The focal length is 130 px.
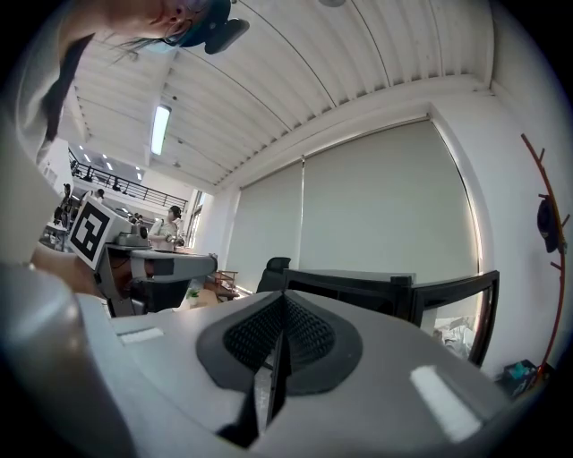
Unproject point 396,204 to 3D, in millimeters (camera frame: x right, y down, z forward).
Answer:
(1027, -186, 1036)

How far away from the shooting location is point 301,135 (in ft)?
5.669

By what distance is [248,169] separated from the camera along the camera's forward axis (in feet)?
8.220

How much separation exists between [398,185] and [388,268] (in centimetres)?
78.2

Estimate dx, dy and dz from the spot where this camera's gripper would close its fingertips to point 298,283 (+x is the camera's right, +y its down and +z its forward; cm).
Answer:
(5.6, 15.4, 34.9)

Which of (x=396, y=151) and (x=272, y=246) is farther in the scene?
(x=272, y=246)

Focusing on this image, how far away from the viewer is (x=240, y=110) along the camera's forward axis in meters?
1.488

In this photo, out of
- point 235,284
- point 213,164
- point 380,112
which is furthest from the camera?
point 213,164

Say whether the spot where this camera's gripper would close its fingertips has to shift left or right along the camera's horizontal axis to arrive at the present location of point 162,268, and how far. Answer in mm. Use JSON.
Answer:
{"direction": "left", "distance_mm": 131}

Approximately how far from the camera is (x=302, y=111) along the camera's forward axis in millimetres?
1497

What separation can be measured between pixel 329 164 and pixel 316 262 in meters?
1.237

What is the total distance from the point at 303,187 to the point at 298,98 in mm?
1168

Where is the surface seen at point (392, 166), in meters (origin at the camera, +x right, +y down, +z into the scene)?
(1.099, -0.589, 1.105)

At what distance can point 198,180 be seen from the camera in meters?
3.133

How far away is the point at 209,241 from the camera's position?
3025mm

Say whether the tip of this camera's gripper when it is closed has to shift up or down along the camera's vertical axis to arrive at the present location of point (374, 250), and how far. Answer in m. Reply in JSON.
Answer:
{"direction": "down", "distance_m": 0.186}

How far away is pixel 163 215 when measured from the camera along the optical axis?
6.032 m

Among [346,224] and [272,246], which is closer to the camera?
[346,224]

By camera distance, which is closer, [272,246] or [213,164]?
[272,246]

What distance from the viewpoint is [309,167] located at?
6.006ft

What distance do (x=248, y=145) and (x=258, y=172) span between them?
1.686 ft

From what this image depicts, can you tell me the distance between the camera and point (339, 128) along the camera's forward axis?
1.402 meters

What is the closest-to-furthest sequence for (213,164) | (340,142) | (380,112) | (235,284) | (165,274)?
(165,274), (380,112), (340,142), (235,284), (213,164)

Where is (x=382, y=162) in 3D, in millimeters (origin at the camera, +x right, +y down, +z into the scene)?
(1039, -660, 1178)

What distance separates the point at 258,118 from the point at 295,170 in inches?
37.16

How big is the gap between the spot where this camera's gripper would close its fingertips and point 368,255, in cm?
129.1

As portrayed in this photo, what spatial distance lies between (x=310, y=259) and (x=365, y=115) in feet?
5.899
